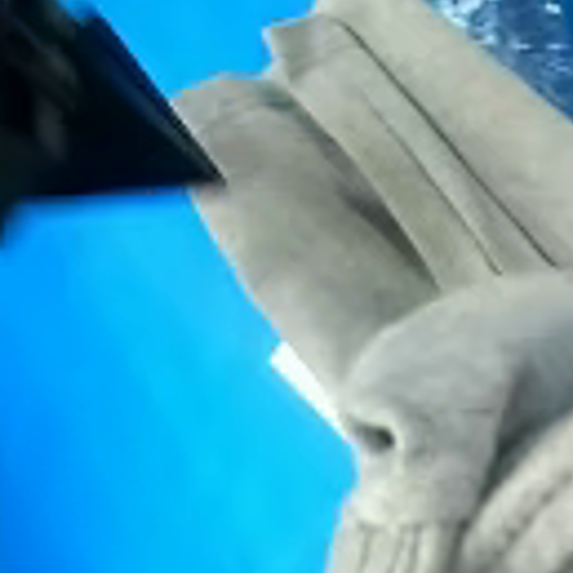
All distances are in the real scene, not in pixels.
Judging from the image, how far is pixel <521, 37> from pixel <197, 264>?
roughly 193mm
depth of pixel <157, 6>
roughly 575mm
Does pixel <197, 264> fall at a range of less than 1000mm from the camera? Answer yes or no.
yes
What is the depth value of pixel <521, 37>?
roughly 453mm
